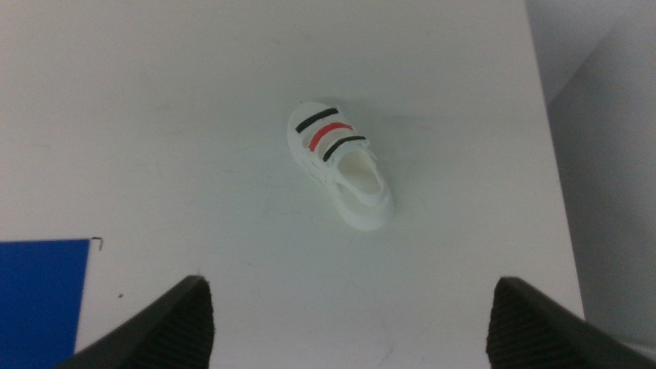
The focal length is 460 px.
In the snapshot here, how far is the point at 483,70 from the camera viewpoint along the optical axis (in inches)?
17.76

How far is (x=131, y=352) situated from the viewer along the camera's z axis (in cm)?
7.9

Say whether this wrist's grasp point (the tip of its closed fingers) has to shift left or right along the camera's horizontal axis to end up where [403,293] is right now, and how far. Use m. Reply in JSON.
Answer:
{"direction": "right", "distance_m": 0.054}

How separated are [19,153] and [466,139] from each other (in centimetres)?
40.3

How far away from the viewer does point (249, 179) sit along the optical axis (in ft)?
1.343

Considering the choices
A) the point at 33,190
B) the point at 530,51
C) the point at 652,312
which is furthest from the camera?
the point at 652,312

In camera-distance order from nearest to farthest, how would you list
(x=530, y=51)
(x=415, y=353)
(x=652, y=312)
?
(x=415, y=353) → (x=530, y=51) → (x=652, y=312)

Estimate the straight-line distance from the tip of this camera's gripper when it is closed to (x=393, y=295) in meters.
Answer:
0.267

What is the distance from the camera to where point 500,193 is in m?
0.407

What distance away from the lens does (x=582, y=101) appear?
0.642 m

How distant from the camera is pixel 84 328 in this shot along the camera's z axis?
0.366 meters

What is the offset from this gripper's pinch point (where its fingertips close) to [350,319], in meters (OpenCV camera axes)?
(0.011, 0.076, 0.250)

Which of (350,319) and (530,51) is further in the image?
(530,51)

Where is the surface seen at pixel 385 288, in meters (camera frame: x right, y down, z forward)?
(0.047, 0.085, 0.377)

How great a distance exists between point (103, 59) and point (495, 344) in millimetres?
452

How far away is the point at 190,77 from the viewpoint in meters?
0.445

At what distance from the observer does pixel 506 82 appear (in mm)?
447

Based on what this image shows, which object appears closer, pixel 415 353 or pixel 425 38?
pixel 415 353

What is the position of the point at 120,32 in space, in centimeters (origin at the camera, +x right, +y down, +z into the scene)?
(-20.5, -14.9, 46.1)

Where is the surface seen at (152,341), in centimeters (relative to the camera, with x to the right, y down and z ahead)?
(-3.2, 2.9, 8.4)

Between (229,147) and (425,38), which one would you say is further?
(425,38)

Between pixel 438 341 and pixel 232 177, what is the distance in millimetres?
219

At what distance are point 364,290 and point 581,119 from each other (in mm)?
454

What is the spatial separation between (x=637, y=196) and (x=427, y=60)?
11.86 inches

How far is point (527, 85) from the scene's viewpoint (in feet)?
1.463

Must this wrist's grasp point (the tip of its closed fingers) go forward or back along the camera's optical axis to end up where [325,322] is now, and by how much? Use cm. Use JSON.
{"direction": "forward", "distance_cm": 24.9}

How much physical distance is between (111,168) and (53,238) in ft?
0.241
